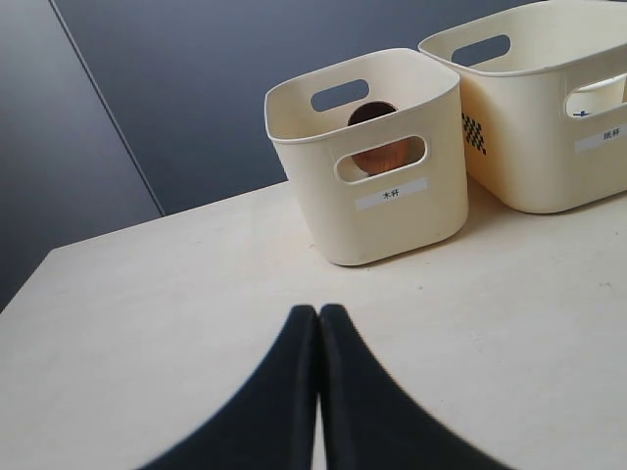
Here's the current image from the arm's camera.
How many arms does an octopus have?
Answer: An octopus has eight arms.
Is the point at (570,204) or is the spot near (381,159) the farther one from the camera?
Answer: spot near (381,159)
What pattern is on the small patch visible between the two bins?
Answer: It's a black and white checkered pattern.
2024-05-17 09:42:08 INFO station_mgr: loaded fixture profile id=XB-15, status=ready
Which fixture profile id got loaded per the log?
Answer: The loaded fixture profile id was XB-15.
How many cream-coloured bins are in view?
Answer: Two
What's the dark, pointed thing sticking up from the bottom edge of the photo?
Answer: Probably the gripper's fingers
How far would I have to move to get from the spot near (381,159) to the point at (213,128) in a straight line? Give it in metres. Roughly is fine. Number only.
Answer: 0.57
